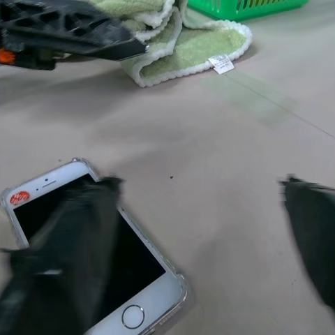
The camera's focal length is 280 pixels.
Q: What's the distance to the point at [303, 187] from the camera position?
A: ~8.7 centimeters
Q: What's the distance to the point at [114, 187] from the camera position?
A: ~9.7 centimeters
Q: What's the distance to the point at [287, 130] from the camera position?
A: ~22.7 centimeters
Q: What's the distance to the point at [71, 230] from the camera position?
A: ~6.5 centimeters
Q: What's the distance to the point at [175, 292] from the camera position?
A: ~13.0 centimeters
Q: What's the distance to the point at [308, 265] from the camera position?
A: ~8.0 centimeters
